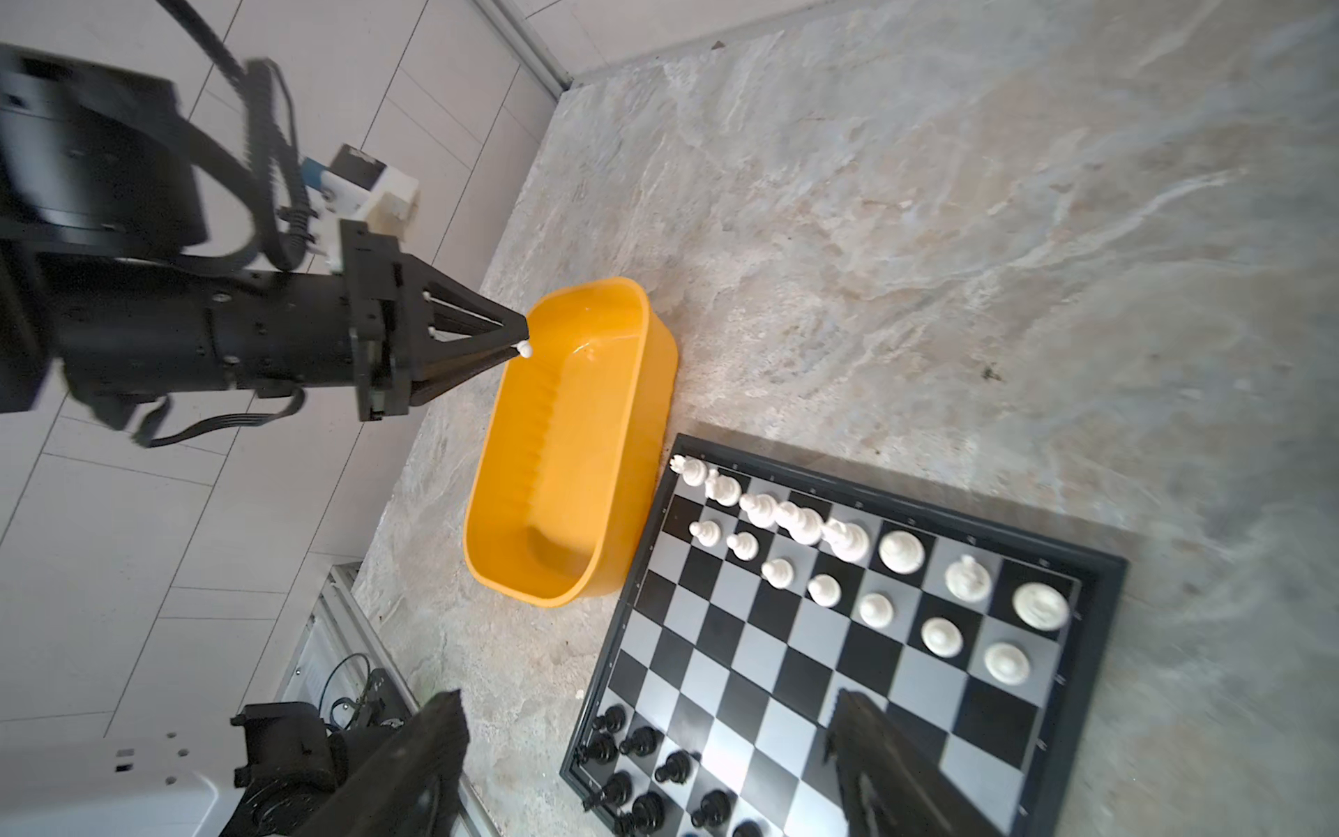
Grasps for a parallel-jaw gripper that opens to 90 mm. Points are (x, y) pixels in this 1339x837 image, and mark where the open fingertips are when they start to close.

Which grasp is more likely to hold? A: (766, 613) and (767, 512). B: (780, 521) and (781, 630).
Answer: B

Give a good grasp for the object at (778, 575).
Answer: [[757, 574], [808, 573]]

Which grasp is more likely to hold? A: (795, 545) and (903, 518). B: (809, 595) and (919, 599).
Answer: A

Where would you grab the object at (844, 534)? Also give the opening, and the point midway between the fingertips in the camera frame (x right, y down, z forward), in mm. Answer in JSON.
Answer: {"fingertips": [[833, 572], [869, 510]], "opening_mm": 38, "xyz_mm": [114, 47, 259]}

